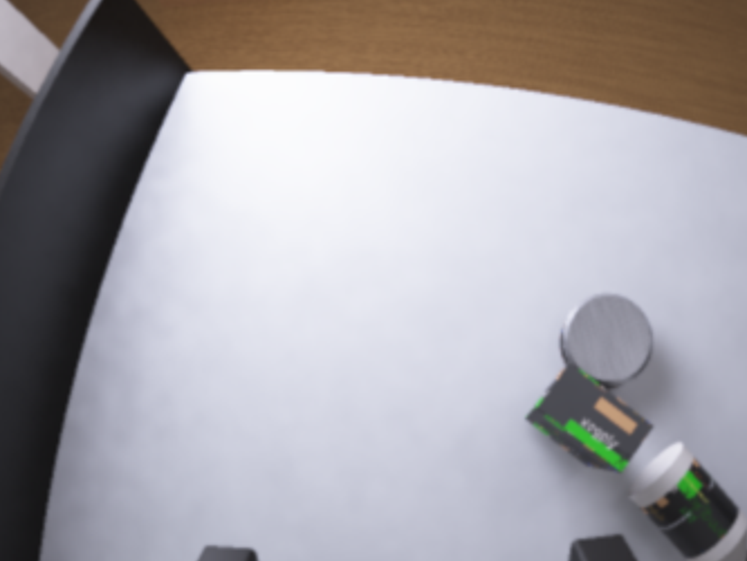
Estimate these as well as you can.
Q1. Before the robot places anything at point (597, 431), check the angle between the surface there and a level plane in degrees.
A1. 0

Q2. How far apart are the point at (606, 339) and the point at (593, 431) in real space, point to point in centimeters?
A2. 14.4

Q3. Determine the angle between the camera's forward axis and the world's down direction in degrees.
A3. 22

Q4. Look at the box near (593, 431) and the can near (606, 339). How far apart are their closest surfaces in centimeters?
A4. 2.0

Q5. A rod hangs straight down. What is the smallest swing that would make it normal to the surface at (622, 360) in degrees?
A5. 0

